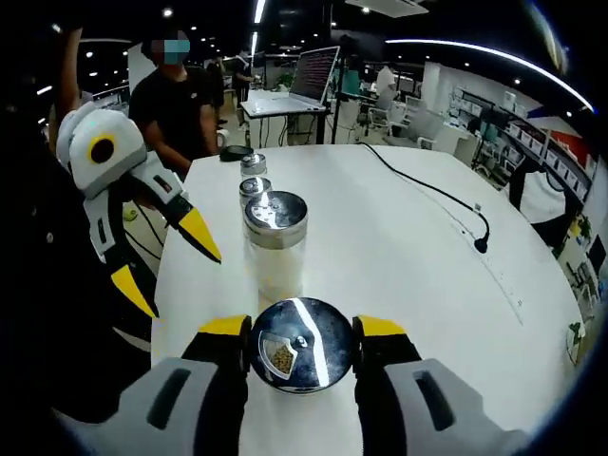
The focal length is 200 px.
Need to know how much deeper the surface at column 305, row 121 is than the surface at column 339, row 124.
41.7 cm

Give the depth of the surface at column 341, row 168 relative to the camera.
50.5 cm

closer to camera: the surface at column 305, row 119 or the surface at column 404, row 164?
the surface at column 404, row 164

Who's farther from the camera here, the surface at column 407, row 304 or the surface at column 362, row 222?
the surface at column 362, row 222

Q: distance between the surface at column 339, row 124 and the surface at column 341, row 168?
168.9 cm

How far from the surface at column 305, row 121 is the surface at column 305, row 119?
2.7 cm

Compute the norm of the vector from the surface at column 362, row 222 to the surface at column 404, row 164.
37.9 cm

